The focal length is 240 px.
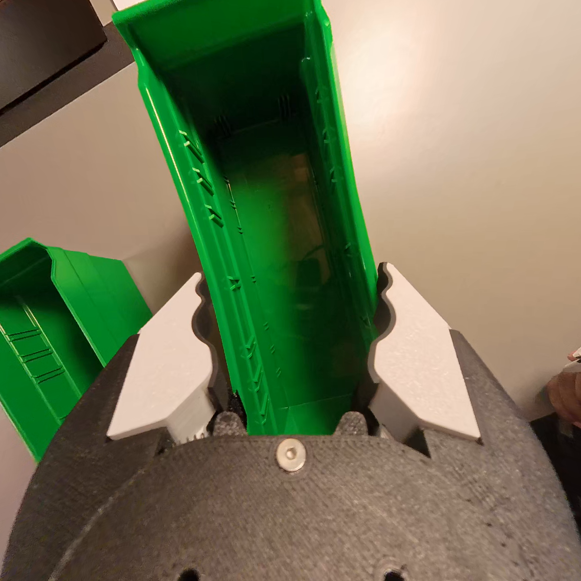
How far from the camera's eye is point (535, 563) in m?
0.040

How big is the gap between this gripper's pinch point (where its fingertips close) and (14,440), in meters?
0.465

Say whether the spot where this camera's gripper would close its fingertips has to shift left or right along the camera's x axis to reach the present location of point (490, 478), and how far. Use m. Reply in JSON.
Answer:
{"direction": "right", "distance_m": 0.041}

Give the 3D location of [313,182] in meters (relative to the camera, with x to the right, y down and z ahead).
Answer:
(0.019, -0.090, 0.202)

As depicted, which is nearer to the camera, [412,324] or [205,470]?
[205,470]

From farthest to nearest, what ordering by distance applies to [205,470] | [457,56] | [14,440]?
[14,440], [457,56], [205,470]

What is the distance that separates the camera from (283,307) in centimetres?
21.3

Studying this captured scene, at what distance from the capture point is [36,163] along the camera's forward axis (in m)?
0.290

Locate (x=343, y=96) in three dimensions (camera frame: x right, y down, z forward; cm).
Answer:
(5.7, -20.7, 26.1)

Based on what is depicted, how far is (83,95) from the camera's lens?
0.915 feet

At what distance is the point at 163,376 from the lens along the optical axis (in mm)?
71

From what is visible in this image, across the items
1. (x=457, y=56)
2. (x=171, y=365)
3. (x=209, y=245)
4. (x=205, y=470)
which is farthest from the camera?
(x=457, y=56)

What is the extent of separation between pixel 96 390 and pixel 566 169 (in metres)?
0.417

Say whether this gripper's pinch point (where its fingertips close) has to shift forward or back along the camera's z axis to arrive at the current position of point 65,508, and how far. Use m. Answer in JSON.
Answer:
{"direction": "back", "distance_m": 0.106}

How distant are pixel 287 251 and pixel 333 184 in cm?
7.3

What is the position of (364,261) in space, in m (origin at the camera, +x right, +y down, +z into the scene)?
(0.039, -0.015, 0.129)

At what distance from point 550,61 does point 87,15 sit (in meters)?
0.492

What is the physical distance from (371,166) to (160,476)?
300mm

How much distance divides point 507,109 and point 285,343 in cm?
32.9

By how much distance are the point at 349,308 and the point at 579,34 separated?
36.2 cm

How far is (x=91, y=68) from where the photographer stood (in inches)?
10.83

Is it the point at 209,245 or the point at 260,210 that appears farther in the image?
the point at 260,210

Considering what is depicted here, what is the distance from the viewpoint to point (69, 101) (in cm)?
28.0

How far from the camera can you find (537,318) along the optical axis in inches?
10.60

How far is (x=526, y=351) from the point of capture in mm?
274

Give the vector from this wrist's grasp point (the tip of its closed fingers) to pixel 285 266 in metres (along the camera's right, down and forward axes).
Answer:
(-0.005, -0.005, 0.057)
